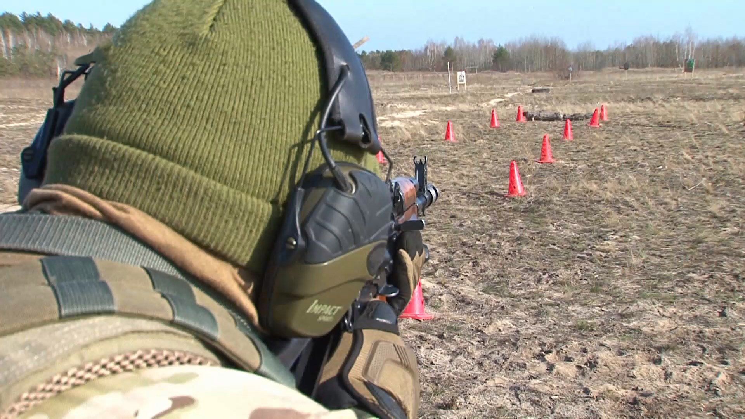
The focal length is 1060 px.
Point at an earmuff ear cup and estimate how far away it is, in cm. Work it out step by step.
Location: (326, 253)
Edge pixels: (281, 336), (369, 172)
Size in the image = sqrt((369 - 281)**2 + (336 - 172)**2) = 186 px
Actual size ~ 11.1 cm
Depth = focal length * actual size / size in the image = 1060 * 11.1 / 186 = 63.3 cm
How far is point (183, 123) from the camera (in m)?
0.603
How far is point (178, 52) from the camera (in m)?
0.614
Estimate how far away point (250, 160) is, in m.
0.618
